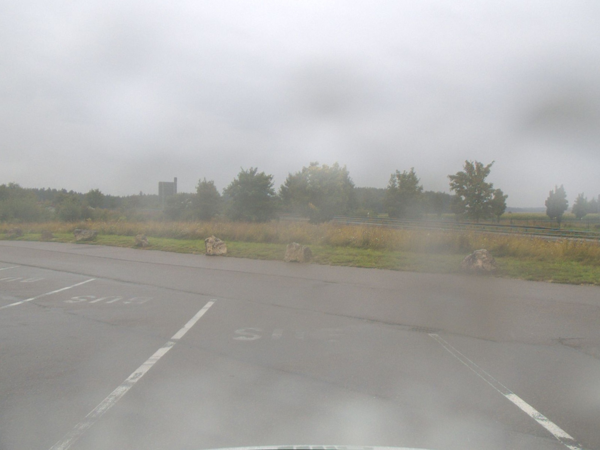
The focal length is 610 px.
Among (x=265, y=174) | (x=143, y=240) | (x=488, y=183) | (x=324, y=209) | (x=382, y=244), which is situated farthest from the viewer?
(x=265, y=174)

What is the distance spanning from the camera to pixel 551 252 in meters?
18.1

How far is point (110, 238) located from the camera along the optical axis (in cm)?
3125

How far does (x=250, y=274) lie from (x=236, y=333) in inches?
315

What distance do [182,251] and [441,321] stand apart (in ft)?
54.0

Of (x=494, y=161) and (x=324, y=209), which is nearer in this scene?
(x=324, y=209)

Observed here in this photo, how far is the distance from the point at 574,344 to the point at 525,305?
10.3 feet

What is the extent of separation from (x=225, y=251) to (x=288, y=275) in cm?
742

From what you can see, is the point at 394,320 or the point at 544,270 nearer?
the point at 394,320

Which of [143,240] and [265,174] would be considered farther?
[265,174]

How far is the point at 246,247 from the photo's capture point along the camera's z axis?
2394 centimetres

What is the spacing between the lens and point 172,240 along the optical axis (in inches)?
1135

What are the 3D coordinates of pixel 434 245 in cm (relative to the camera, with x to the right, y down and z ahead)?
(436, 62, 1965)

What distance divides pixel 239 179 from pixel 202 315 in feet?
226

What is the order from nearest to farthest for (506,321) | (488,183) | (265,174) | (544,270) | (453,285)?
(506,321)
(453,285)
(544,270)
(488,183)
(265,174)

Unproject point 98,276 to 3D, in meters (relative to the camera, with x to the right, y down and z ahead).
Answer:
(-5.41, 1.31, 16.18)

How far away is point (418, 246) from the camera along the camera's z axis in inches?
791

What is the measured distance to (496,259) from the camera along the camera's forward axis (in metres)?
17.2

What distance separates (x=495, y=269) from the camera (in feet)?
51.0

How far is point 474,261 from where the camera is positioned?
51.6 ft

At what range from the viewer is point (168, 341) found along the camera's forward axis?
7901mm

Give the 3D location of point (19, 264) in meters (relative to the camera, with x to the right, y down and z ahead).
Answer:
(-9.30, 1.25, 19.97)

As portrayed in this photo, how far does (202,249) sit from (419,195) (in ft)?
193
